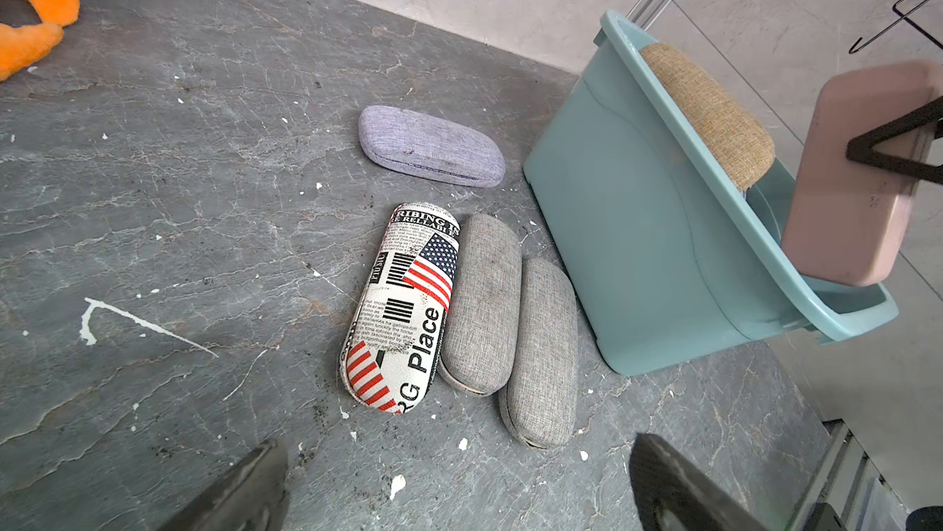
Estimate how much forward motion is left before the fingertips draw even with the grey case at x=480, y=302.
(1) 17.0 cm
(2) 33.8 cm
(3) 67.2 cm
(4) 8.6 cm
(1) 17.0 cm

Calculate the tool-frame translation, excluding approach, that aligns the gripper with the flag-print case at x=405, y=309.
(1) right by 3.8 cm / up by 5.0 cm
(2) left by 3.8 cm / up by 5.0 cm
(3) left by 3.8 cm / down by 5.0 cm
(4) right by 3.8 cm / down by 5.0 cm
(3) left by 3.8 cm / down by 5.0 cm

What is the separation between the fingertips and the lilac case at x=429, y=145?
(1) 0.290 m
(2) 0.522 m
(1) 0.290 m

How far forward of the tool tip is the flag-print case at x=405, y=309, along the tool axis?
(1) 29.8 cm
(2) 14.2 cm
(2) 14.2 cm

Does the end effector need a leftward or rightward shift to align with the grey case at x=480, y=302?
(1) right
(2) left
(1) right

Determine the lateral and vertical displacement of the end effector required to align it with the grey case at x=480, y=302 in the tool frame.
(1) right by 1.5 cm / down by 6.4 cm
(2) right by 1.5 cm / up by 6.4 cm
(1) right by 1.5 cm / down by 6.4 cm

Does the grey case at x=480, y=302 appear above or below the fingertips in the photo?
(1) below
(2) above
(2) above

